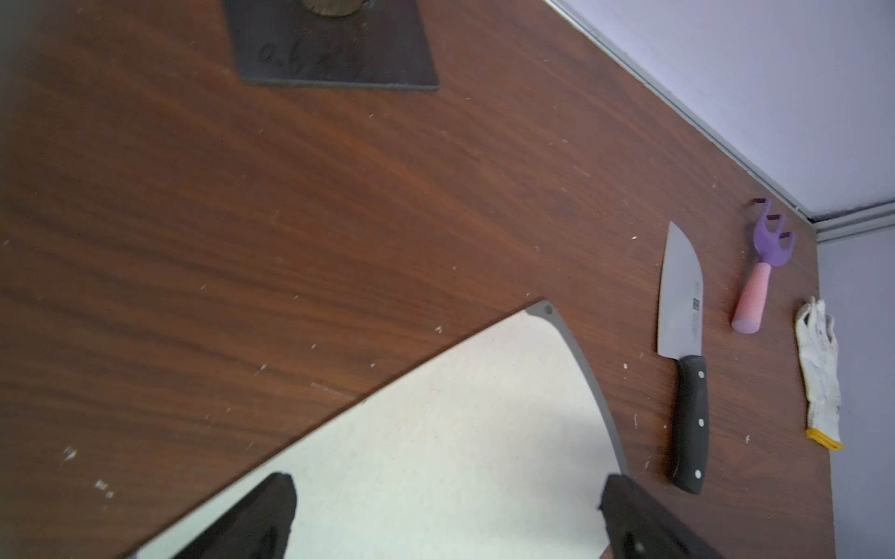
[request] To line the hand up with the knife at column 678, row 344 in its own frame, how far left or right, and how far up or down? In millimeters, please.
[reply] Shift 249 mm right and 106 mm down.
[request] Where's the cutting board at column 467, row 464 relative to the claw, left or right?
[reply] I'd say right.
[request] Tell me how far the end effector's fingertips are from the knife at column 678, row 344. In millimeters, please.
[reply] 346 mm.
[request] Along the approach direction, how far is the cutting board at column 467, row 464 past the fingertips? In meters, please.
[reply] Roughly 0.090 m ahead of the tips.
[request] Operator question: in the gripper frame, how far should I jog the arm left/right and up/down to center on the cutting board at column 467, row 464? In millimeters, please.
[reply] Move 15 mm right and 116 mm down.
